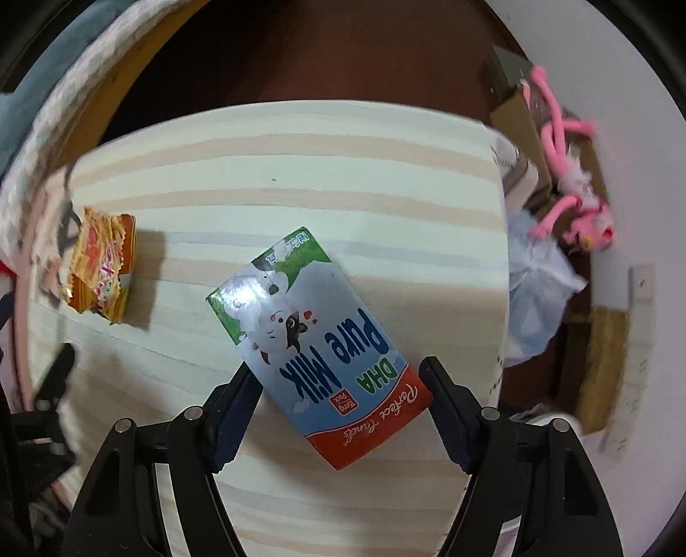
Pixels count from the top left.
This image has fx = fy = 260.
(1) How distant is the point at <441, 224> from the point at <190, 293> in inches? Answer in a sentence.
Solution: I'd say 5.3 inches.
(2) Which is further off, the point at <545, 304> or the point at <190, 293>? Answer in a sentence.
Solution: It's the point at <545, 304>.
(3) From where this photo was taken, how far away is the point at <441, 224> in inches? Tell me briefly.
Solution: About 4.8 inches.
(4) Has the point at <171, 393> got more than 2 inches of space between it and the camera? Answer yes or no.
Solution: yes
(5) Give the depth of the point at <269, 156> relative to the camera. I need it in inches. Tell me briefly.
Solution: Around 5.1 inches.
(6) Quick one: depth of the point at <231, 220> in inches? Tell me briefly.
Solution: About 5.0 inches from the camera.
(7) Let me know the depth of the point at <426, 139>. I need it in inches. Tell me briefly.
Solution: Looks like 4.9 inches.
